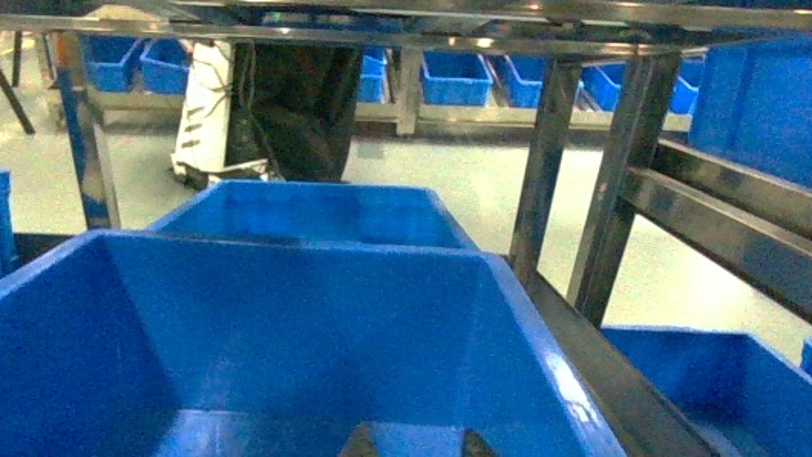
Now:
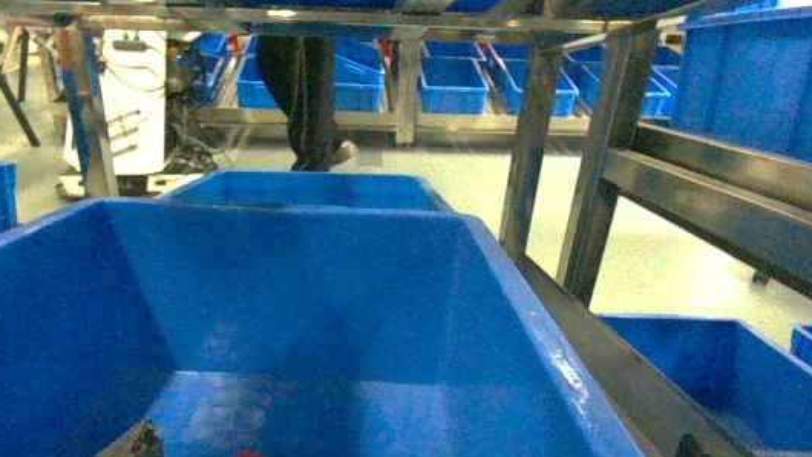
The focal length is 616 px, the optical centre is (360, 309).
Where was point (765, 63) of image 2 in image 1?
[794, 80]
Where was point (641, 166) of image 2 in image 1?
[660, 187]
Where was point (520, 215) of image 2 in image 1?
[533, 235]
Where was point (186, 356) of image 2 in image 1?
[190, 393]
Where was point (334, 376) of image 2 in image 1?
[346, 417]
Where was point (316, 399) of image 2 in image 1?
[327, 444]
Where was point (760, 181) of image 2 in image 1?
[794, 217]
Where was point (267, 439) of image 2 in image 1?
out of view
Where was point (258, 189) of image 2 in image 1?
[262, 201]
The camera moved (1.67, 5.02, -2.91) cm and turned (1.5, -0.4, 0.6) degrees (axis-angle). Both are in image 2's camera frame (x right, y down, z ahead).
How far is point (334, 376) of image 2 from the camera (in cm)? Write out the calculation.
Match in image 1: (346, 417)
Lens distortion: small
Corrected for the turn = (346, 417) rotated by (-1.5, 0.4, -0.6) degrees = (351, 434)
Shift in y = 434 - 376 = 58 px
Pixels from centre = 434 - 309 = 125 px
Depth = (focal length * move down - pixels from centre * move ahead) / shift = (616 * 5.02 - 125 * (-2.91)) / 58 = (3092.32 - (-363.75)) / 58 = 3456.07 / 58 = 59.6 cm
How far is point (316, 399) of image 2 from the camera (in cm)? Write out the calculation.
Match in image 1: (327, 444)
Lens distortion: small
Corrected for the turn = (327, 444) rotated by (-1.5, 0.4, -0.6) degrees = (333, 461)
Shift in y = 461 - 399 = 62 px
Pixels from centre = 461 - 309 = 152 px
Depth = (focal length * move down - pixels from centre * move ahead) / shift = (616 * 5.02 - 152 * (-2.91)) / 62 = (3092.32 - (-442.32)) / 62 = 3534.64 / 62 = 57.0 cm
